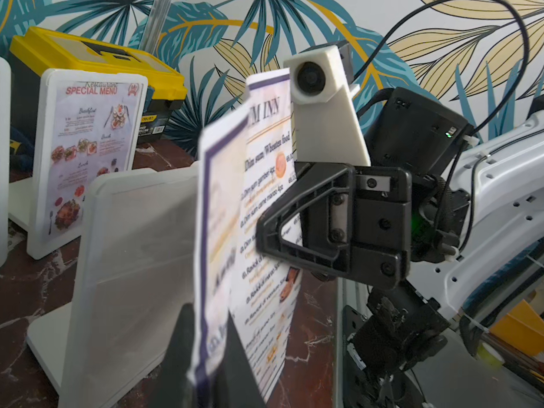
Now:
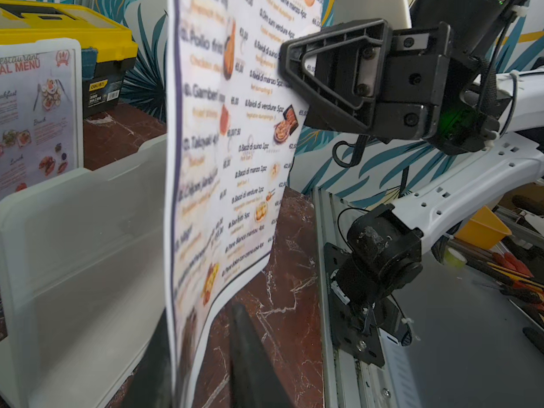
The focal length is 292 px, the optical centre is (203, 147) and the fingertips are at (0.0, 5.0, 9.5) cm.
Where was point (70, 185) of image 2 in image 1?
[144, 177]
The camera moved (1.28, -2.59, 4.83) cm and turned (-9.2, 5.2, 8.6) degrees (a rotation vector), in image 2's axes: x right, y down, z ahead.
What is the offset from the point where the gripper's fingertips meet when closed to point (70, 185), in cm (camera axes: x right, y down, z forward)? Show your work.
In image 1: (144, 177)
Lens distortion: small
Corrected for the turn = (144, 177) rotated by (9.2, -5.2, -8.6) degrees = (118, 141)
Parallax in x = 118 - 70 = 48 px
Pixels from centre = 118 - 203 = -85 px
Depth = (focal length · move right - pixels from centre · move ahead) / parallax = (292 · 1.28 - (-85) · 4.83) / 48 = (373.76 - (-410.55)) / 48 = 784.31 / 48 = 16.3 cm
Right of the camera = (x - centre x) · depth / focal length = (70 - 203) · 16.3 / 292 = -7.4 cm
Down from the camera = (y - centre y) · depth / focal length = (185 - 147) · 16.3 / 292 = 2.1 cm
From the fingertips = (right, down, depth) - fingertips = (-7.4, 2.1, 16.3) - (0.0, 5.0, 9.5) = (-7.4, -2.9, 6.8) cm
If I closed now, would that point be between the fingertips? no
